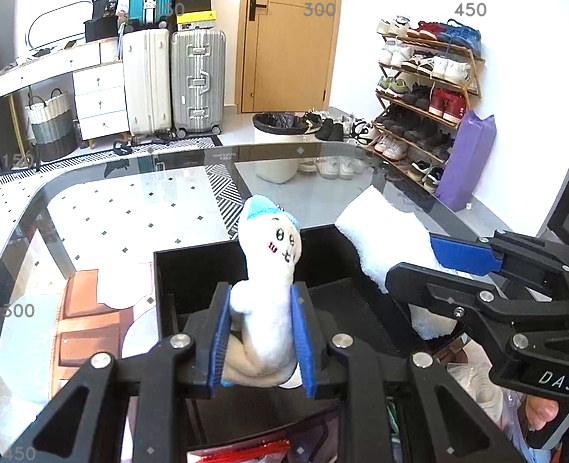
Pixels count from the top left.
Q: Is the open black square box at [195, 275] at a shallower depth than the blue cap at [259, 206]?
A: No
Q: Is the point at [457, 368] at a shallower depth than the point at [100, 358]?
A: No
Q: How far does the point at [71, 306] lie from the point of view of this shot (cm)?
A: About 17.7 centimeters.
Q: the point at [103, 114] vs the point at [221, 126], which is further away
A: That's the point at [221, 126].
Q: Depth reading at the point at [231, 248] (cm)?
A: It's roughly 17.2 centimeters from the lens.
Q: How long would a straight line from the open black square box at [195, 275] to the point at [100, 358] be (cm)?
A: About 11.2 centimeters, straight-line.
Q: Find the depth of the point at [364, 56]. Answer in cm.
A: Maybe 183.1 centimeters.
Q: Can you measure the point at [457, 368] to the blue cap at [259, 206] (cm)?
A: It's about 22.4 centimeters.
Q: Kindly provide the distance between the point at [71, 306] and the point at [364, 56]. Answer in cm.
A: 242.0 centimeters
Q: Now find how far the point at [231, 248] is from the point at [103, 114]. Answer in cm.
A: 175.2 centimeters
